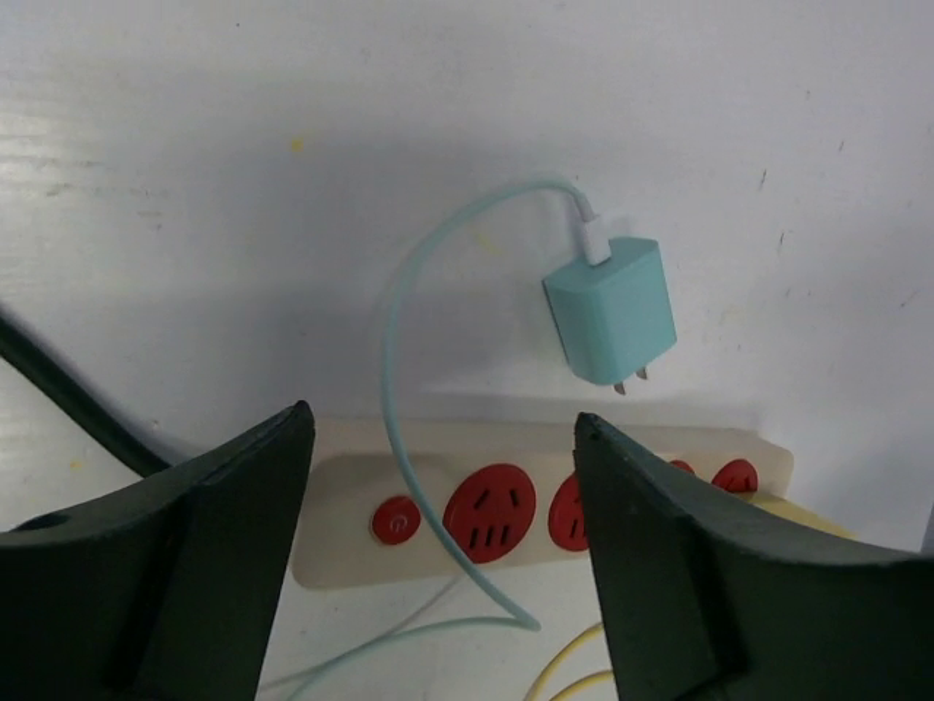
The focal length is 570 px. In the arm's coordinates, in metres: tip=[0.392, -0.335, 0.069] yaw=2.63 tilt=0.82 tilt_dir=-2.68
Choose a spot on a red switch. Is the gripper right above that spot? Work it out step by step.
Red switch: pixel (397, 519)
Where the gripper would land: (368, 375)
Error right in the image ≈ -0.003 m
Error up in the image ≈ -0.040 m
Image right, in the arm's axes = (cos(yaw), sin(yaw)) = (cos(2.63), sin(2.63)) = (-0.872, 0.490)
Image up, in the arm's axes = (-sin(yaw), cos(yaw)) = (-0.490, -0.872)
Move = error right × image right + error up × image up = -0.003 × (-0.872, 0.490) + (-0.040) × (-0.490, -0.872) = (0.022, 0.033) m
New position = tip + move = (0.392, -0.335) + (0.022, 0.033) = (0.414, -0.302) m
Distance to move = √(0.022² + 0.033²) = 0.040 m
Lined up (within 0.02 m)? 0.040 ≥ 0.02, so no
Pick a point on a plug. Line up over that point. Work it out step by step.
Plug: pixel (610, 307)
Where the gripper would land: (368, 375)
Error right in the image ≈ 0.080 m
Error up in the image ≈ 0.022 m
Image right, in the arm's axes = (cos(yaw), sin(yaw)) = (cos(2.63), sin(2.63)) = (-0.872, 0.490)
Image up, in the arm's axes = (-sin(yaw), cos(yaw)) = (-0.490, -0.872)
Move = error right × image right + error up × image up = 0.080 × (-0.872, 0.490) + 0.022 × (-0.490, -0.872) = (-0.081, 0.020) m
New position = tip + move = (0.392, -0.335) + (-0.081, 0.020) = (0.311, -0.315) m
Distance to move = √((-0.081)² + 0.020²) = 0.083 m
Lined up before the move (within 0.02 m)? 0.083 ≥ 0.02, so no
